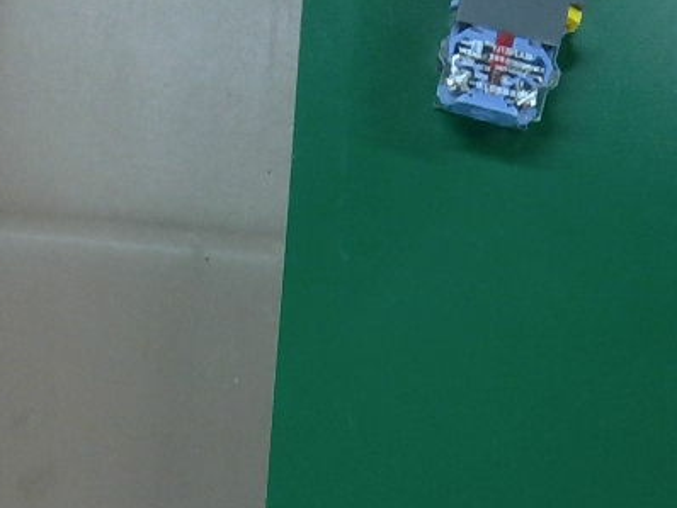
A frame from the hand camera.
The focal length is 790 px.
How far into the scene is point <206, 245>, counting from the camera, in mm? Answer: Estimated at 339 mm.
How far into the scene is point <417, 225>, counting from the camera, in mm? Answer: Estimated at 257 mm.
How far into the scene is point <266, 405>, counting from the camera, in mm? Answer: Estimated at 335 mm.
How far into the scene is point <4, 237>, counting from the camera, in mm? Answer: Estimated at 350 mm.
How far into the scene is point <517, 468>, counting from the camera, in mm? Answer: Estimated at 253 mm.
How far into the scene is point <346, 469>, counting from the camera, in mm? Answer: Estimated at 259 mm.
